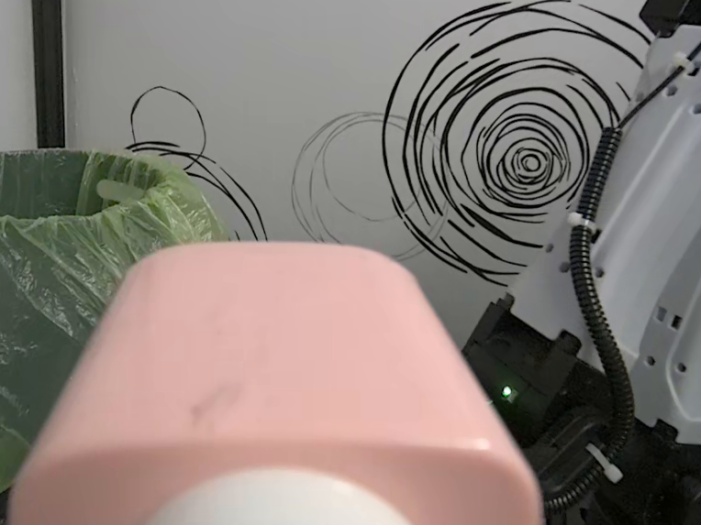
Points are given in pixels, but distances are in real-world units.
The distance separating the spot at pixel [234, 258] and the spot at pixel [16, 327] is roughly 0.32 meters.
The distance separating the spot at pixel [436, 202] and the spot at pixel [194, 146] is roughly 0.34 meters.
The distance separating the spot at pixel [610, 503] and the spot at pixel [421, 36] is roughly 0.49 meters.
Along the camera's viewing axis, the spot at pixel [610, 503] is 0.46 meters out.
The distance between the camera and the spot at pixel [436, 202] comes out to 0.78 meters.
Comparing how far the spot at pixel [350, 360] and the spot at pixel [421, 36] are from the camera, the farther is the spot at pixel [421, 36].
